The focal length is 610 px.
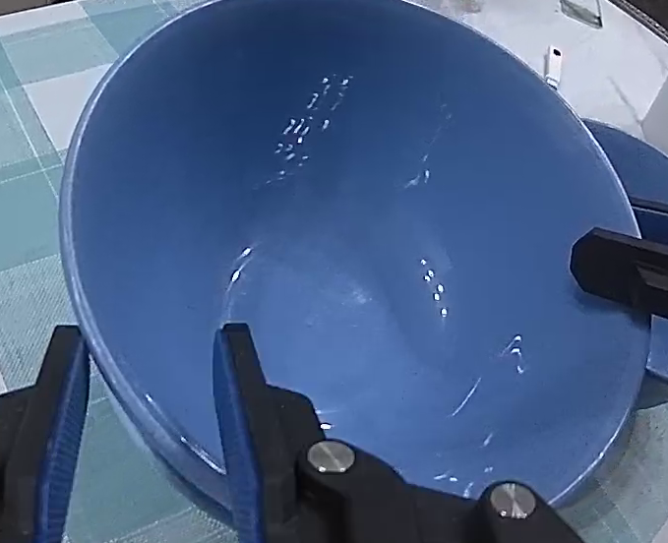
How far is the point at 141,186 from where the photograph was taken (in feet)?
0.522

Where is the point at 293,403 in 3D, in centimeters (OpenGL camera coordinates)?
(-0.6, -2.2, -10.1)

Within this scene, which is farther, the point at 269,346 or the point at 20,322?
the point at 20,322

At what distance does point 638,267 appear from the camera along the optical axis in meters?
0.155

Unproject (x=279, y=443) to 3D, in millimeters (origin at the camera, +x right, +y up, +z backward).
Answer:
(-7, -26, -90)

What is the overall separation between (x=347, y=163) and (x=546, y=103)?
7.7 cm

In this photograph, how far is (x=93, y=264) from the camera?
0.421 feet

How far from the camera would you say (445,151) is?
216mm

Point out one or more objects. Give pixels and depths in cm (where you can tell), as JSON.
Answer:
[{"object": "large blue bowl", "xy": [358, 220], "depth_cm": 22.4}, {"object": "smaller blue bowl", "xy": [664, 191]}]

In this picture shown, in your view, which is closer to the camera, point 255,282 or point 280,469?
point 280,469

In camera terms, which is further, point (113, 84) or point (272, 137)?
point (272, 137)

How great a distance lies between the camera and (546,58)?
74.3cm

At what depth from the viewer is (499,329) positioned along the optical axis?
0.653 ft

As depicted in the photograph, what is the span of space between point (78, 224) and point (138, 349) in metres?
0.034

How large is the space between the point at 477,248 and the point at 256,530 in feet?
0.514

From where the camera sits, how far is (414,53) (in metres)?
0.204

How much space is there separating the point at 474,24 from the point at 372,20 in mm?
644

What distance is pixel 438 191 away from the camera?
22.0 cm
